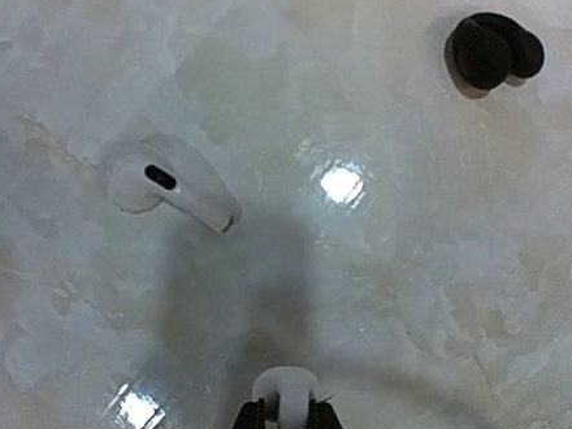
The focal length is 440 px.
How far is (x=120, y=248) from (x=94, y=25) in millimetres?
65

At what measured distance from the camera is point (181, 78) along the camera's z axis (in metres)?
0.112

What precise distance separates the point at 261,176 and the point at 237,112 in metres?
0.018

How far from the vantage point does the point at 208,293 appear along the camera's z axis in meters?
0.109

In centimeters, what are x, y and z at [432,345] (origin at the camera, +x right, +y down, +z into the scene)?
(3.8, 3.4, 10.8)

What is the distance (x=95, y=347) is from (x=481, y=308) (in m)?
0.103

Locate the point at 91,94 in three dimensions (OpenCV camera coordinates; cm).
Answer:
(-5.4, -3.3, 11.2)

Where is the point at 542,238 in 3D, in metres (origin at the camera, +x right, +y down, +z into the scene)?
(0.071, 0.007, 0.109)

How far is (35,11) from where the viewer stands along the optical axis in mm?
113

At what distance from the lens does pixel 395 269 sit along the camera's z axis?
10.9cm

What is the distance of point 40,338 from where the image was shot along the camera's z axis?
0.109 m

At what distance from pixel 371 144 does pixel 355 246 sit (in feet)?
0.085

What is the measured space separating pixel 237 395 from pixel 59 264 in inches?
2.33

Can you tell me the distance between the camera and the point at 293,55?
4.40 inches

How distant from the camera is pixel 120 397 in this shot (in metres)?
0.108

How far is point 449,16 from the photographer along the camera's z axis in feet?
0.367

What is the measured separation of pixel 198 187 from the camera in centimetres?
11.0

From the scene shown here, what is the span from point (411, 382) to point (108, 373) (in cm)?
8.0
